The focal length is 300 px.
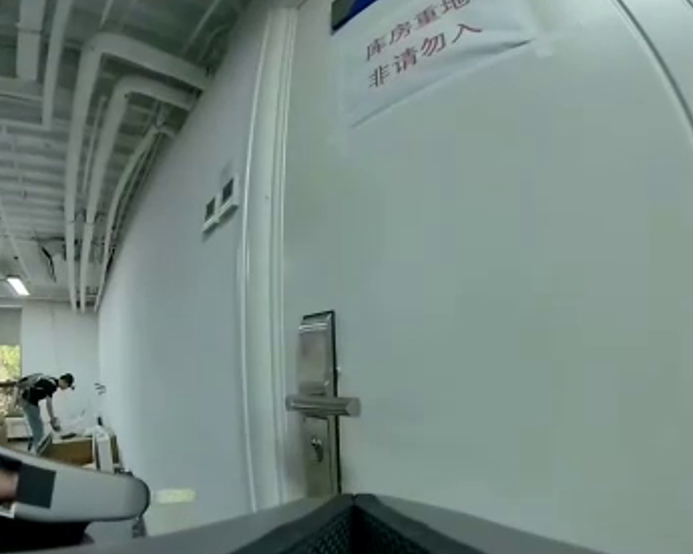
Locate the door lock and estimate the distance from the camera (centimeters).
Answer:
(316, 378), 42.2 centimeters

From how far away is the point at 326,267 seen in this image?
46.1 cm

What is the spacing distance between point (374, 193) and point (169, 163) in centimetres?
146.7

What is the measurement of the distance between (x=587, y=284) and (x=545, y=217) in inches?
2.91

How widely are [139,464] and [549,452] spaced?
222.9cm

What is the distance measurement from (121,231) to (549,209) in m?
3.490

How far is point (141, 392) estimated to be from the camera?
1.402 m

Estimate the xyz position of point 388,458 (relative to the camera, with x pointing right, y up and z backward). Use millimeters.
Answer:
(51, -219, -322)

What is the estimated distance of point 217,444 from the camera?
65.6cm

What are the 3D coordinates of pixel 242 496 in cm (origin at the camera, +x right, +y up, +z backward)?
(-24.5, -47.9, -54.5)

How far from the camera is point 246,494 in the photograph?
0.532 metres

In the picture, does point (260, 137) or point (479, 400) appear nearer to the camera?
point (479, 400)

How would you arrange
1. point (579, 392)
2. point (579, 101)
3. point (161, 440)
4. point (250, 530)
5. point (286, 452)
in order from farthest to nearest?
point (161, 440), point (286, 452), point (579, 101), point (579, 392), point (250, 530)

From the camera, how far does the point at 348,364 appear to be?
1.303 feet

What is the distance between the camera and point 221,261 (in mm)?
745

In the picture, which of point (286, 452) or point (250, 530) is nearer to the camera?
point (250, 530)

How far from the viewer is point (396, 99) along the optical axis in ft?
1.384

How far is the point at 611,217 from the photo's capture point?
218mm
